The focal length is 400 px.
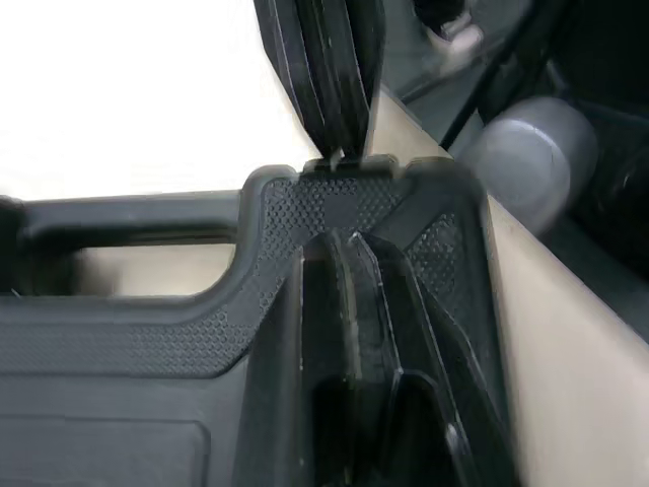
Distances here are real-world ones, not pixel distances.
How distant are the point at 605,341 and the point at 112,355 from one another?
0.133m

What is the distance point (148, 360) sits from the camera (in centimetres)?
9.1

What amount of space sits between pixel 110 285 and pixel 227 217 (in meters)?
0.059

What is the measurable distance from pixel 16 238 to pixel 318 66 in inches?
4.33

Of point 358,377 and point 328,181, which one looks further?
point 328,181

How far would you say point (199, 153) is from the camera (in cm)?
17.6

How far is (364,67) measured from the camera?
99 millimetres

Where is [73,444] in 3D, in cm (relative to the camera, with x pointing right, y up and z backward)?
(-5.7, -4.5, -8.8)

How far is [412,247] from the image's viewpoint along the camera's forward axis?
9.8 cm

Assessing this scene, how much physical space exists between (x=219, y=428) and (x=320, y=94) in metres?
0.080

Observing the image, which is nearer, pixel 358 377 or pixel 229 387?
pixel 358 377

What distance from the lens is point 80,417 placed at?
0.090m

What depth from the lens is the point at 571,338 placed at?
4.55 inches

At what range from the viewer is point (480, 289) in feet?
0.313

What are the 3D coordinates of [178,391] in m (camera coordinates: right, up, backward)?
(-0.032, -0.033, -0.088)

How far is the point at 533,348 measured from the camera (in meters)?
0.114

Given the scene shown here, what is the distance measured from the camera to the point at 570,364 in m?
0.113

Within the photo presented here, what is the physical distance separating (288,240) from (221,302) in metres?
0.022

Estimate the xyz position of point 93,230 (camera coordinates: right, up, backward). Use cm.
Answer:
(-7.4, 0.4, -12.6)

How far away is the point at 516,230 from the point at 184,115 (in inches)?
6.07

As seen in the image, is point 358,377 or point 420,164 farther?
point 420,164
